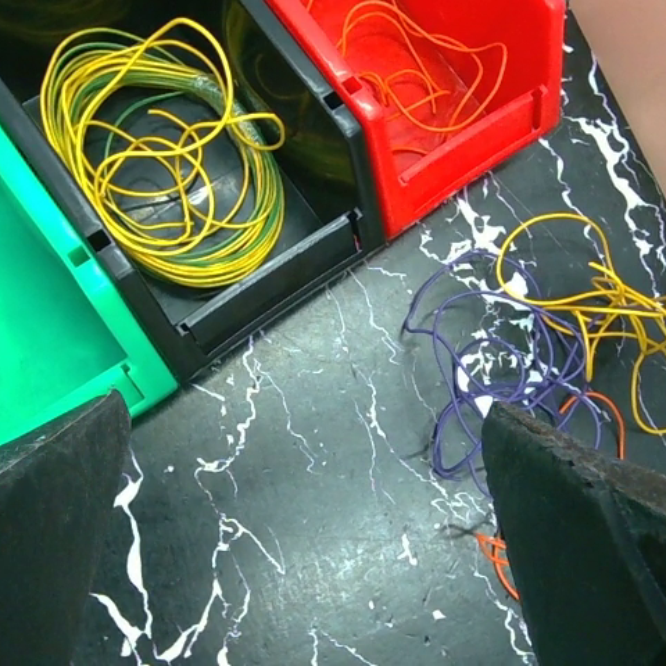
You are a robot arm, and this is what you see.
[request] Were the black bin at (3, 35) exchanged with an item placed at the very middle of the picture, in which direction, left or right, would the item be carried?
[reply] left
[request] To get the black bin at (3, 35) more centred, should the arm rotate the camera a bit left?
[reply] yes
